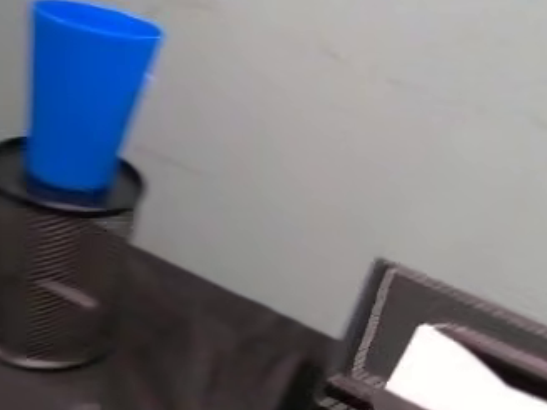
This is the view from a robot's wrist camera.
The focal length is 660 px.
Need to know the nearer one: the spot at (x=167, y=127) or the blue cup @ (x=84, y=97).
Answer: the blue cup @ (x=84, y=97)
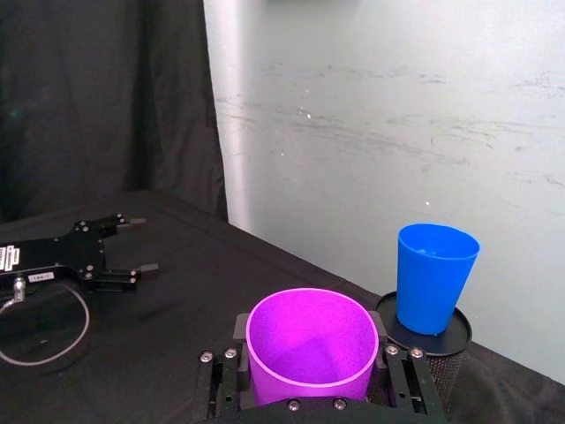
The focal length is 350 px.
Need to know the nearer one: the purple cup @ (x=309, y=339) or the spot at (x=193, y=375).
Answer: the purple cup @ (x=309, y=339)
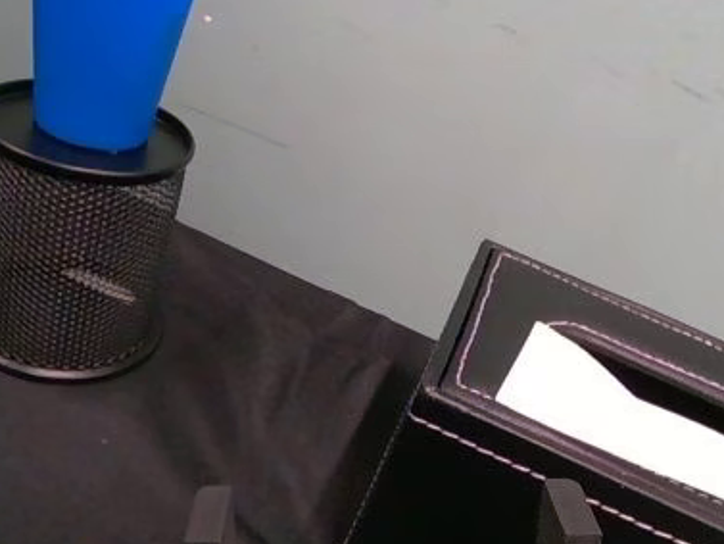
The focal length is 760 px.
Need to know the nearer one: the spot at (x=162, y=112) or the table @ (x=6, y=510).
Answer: the table @ (x=6, y=510)
